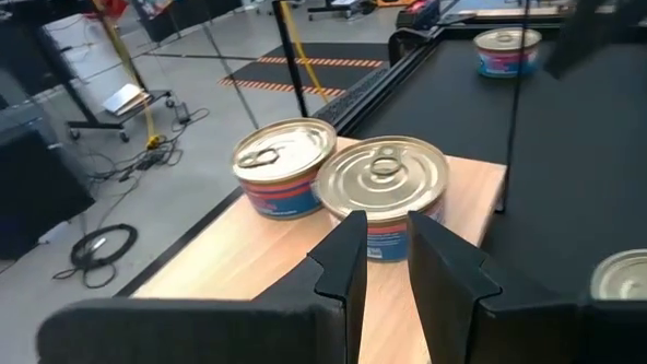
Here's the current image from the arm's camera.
the silver-lidded tin near <642, 274> left/right of gripper: Right
gripper line to the silver-lidded tin near <642, 274>, vertical (wrist cam): 6 centimetres down
the silver-lidded tin near <642, 274> distance along gripper axis: 7 centimetres
